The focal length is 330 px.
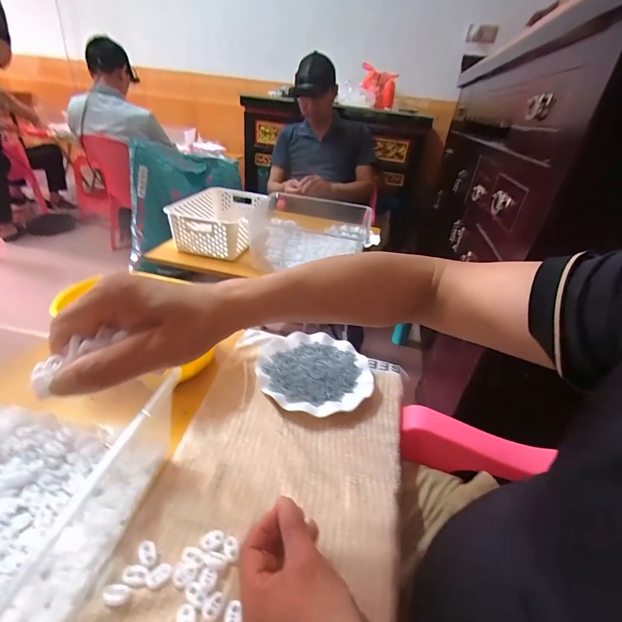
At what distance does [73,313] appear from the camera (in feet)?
0.69

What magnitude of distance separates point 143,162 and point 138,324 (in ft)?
4.89

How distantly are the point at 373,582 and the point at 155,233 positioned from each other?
1647 mm

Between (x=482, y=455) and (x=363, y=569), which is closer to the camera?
(x=363, y=569)

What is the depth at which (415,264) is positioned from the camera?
1.152ft

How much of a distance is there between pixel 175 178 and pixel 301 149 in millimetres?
602

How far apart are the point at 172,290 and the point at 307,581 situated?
0.781 ft

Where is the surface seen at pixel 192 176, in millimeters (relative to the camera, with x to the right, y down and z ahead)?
(-537, -610, 1515)

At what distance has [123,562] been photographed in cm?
32.0

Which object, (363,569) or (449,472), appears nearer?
(363,569)

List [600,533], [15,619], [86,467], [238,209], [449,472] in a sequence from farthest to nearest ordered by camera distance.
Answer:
[238,209] > [449,472] > [86,467] > [600,533] > [15,619]

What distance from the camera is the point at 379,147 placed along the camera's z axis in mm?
1750

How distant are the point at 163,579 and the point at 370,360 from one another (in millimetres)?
416

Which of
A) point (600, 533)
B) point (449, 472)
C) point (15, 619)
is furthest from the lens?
point (449, 472)

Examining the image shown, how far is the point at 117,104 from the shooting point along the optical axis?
4.910 ft

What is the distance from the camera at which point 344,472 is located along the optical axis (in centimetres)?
41.9

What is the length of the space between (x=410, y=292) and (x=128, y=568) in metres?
0.38

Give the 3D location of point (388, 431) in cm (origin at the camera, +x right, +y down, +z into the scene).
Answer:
(11.1, 17.2, 47.8)

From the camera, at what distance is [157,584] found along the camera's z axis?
0.996 ft

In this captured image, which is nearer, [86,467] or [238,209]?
[86,467]

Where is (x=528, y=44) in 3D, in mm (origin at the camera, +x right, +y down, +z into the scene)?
(460, -564, 707)

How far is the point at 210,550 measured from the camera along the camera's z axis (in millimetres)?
332

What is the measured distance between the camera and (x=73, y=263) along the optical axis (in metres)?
1.98
